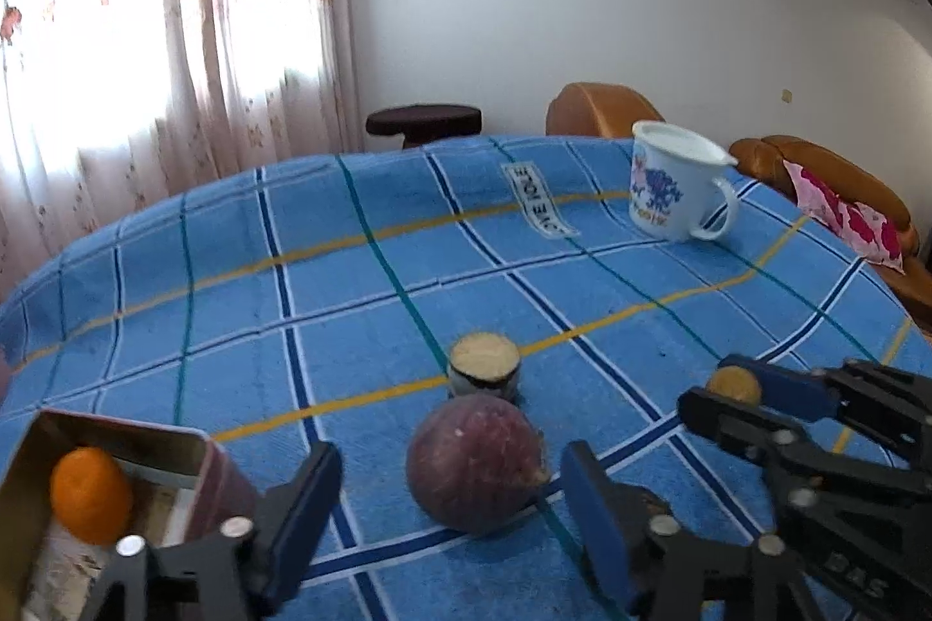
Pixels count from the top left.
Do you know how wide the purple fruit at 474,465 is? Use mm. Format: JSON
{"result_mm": 47}

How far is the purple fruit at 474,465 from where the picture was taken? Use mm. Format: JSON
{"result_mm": 120}

